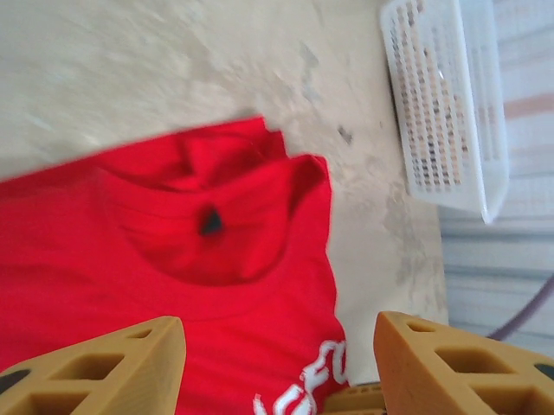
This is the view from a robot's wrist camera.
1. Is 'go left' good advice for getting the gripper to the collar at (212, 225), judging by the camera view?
yes
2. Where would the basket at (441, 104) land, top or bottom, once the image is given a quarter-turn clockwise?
bottom
